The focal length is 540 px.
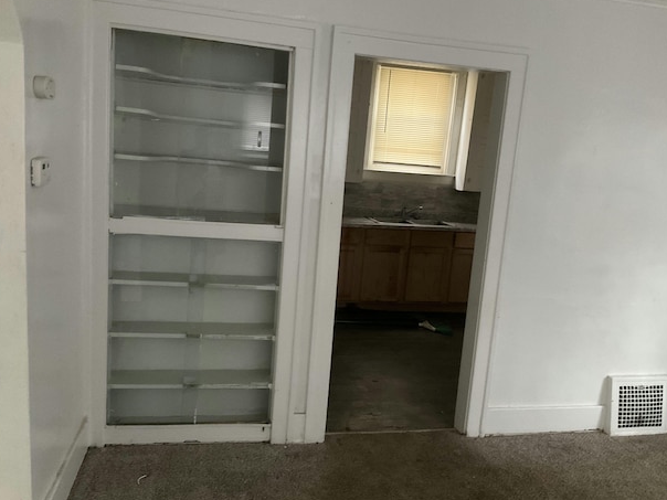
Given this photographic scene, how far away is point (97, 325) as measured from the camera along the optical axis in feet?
8.31

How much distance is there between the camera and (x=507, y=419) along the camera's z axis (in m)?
3.00

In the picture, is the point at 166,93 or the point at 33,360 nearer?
the point at 33,360

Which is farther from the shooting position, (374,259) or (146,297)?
(374,259)

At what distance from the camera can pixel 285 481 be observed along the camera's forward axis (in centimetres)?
246

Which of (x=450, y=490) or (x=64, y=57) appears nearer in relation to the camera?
(x=64, y=57)

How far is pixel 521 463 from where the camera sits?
273cm

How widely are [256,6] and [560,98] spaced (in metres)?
1.55

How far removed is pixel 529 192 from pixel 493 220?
0.24 m

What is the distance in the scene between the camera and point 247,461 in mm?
2599

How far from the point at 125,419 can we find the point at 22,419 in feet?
3.31

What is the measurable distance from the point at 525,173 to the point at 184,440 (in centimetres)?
218

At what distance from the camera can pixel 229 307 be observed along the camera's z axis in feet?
9.25

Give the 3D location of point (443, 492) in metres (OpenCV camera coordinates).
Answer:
(0.50, 1.10, 2.47)

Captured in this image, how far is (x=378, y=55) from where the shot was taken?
254cm

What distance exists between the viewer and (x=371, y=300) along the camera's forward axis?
503cm

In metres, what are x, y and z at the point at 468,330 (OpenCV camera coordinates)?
(0.74, 0.44, 2.95)

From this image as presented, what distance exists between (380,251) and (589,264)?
2.20 meters

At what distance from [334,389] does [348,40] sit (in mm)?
2112

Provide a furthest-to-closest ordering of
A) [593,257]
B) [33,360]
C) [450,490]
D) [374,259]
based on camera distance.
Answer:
1. [374,259]
2. [593,257]
3. [450,490]
4. [33,360]

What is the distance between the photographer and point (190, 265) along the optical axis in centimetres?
273

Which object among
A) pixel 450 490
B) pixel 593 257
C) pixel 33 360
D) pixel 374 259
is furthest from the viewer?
pixel 374 259

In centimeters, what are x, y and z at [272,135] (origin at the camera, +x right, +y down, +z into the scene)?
(-31, -57, 271)
